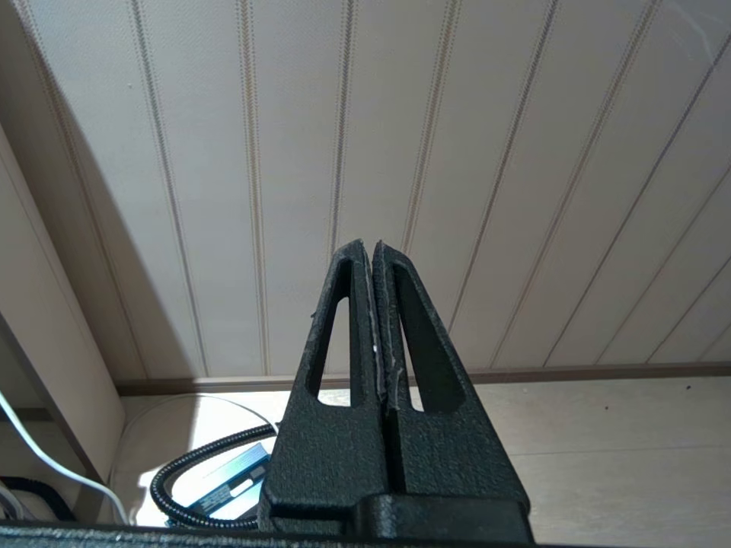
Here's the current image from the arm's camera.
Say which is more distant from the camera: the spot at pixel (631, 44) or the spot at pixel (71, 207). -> The spot at pixel (71, 207)
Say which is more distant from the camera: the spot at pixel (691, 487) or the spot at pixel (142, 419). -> The spot at pixel (142, 419)
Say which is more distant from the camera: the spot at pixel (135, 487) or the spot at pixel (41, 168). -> The spot at pixel (135, 487)
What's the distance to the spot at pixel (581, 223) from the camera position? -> Approx. 75 cm
